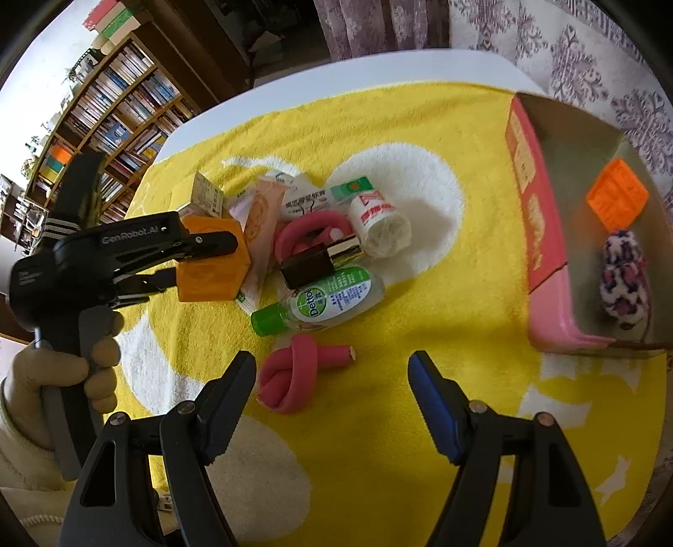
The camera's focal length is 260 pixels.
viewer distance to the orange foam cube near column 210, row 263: 182 mm.
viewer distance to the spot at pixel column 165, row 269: 203 mm.
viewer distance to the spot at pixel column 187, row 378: 215 mm.
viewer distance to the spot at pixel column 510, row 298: 157 mm.
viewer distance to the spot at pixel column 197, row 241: 161 mm.
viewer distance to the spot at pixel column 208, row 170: 321 mm.
